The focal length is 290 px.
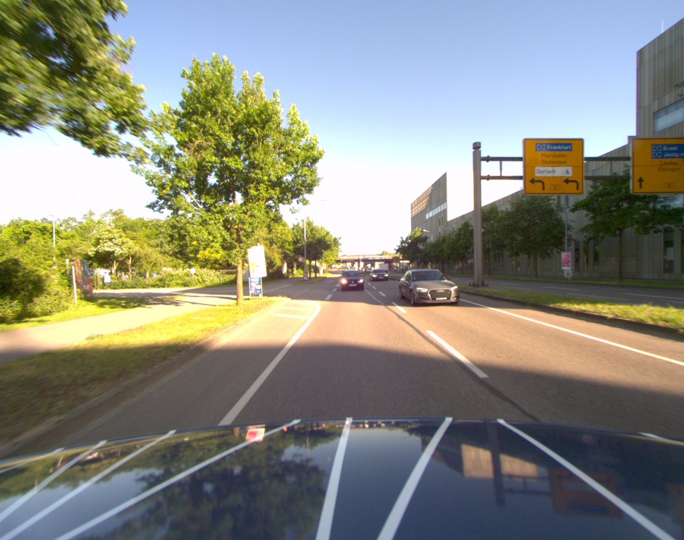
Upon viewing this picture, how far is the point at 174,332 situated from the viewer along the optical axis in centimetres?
826

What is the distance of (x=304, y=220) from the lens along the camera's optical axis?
140ft

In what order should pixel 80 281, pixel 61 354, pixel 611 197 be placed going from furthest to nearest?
pixel 611 197 > pixel 80 281 > pixel 61 354

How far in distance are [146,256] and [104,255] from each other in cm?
449

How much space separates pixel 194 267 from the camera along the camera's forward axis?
130 ft

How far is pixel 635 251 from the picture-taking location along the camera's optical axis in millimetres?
27861

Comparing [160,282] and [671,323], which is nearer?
[671,323]

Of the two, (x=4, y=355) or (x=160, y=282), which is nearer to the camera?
(x=4, y=355)

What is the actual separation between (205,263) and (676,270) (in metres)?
48.3

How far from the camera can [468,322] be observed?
8.36m

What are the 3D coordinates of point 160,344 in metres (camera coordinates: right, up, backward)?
(-4.07, -1.68, -6.73)

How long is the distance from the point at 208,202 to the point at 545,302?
1298 centimetres

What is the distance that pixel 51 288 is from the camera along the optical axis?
12117 mm

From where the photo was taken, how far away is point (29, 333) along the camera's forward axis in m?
8.42

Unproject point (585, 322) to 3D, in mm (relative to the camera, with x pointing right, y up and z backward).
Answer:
(6290, -1349, -7422)

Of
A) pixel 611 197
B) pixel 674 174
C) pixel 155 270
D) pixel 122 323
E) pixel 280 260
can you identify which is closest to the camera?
pixel 122 323

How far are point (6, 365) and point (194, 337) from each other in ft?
10.2

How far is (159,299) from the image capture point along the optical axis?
18.7m

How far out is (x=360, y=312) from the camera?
1127cm

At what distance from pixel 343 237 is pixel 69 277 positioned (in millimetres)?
57092

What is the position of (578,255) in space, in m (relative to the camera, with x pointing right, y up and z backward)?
(28.78, 1.72, -35.09)

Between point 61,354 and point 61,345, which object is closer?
point 61,354

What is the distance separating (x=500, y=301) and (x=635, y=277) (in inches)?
1082
